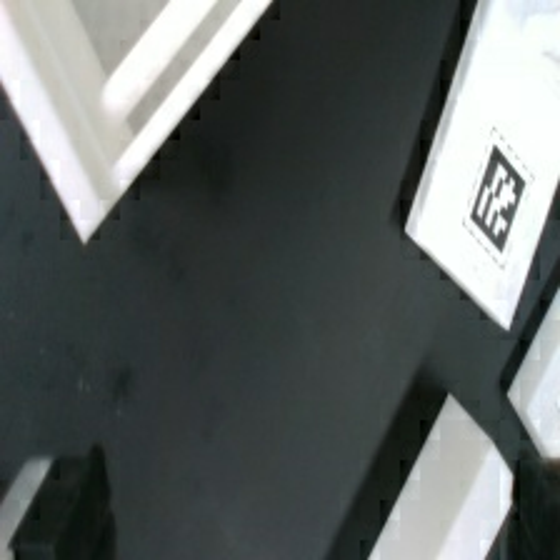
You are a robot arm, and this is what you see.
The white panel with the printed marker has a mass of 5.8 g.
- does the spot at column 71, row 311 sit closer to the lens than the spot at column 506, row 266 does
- Yes.
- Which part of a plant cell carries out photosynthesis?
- The chloroplast
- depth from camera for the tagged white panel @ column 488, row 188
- Its depth is about 17.2 cm.
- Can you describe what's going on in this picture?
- Several white objects sit around the edges of a dark, nearly black surface, leaving the middle empty. One at the upper right carries a black-and-white square marker, and one at the upper left has raised edges around a recessed area. Dark gripper parts show at the bottom corners.
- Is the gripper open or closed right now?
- It looks open
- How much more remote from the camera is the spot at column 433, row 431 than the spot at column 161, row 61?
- The spot at column 433, row 431 is 9.2 cm farther back.
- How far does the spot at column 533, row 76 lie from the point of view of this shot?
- Looks like 17.0 cm.
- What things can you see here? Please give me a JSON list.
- ["dark surface", "white object with raised edges", "white panel with a black-and-white marker", "white block at the bottom", "white object at the right edge", "dark gripper fingers"]
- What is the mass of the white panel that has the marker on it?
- 5.8 g
